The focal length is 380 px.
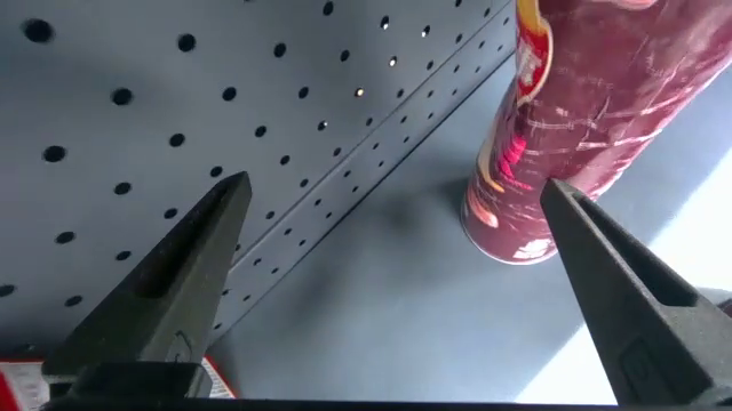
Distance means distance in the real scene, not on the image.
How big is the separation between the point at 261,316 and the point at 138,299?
0.594 feet

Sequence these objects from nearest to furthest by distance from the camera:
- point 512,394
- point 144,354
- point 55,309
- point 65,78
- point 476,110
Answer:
1. point 144,354
2. point 65,78
3. point 55,309
4. point 512,394
5. point 476,110

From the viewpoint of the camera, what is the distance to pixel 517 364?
21.4cm

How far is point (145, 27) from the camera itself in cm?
10.7

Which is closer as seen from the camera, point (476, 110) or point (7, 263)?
point (7, 263)

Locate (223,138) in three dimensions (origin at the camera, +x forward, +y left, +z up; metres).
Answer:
(0.152, 0.059, 0.028)

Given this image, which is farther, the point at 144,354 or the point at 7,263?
the point at 7,263

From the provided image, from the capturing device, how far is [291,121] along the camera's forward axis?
0.566 feet

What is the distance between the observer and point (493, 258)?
240mm

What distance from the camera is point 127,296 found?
0.253ft

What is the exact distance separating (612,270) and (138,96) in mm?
142

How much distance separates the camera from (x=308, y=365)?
0.231m

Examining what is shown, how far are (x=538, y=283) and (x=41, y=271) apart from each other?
9.47 inches

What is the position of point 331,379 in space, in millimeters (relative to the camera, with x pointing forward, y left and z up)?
(226, 23, -103)

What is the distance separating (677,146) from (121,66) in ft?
1.044

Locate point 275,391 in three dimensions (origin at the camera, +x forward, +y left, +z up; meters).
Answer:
(0.228, 0.057, -0.111)

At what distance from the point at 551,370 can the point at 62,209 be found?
239 mm

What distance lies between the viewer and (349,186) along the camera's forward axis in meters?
0.244

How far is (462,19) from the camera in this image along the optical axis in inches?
8.51

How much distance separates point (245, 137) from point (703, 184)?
0.282m

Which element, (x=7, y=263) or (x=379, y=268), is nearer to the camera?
(x=7, y=263)

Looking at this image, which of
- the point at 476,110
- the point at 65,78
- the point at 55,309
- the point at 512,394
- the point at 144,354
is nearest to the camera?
the point at 144,354

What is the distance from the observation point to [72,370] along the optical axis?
0.064m
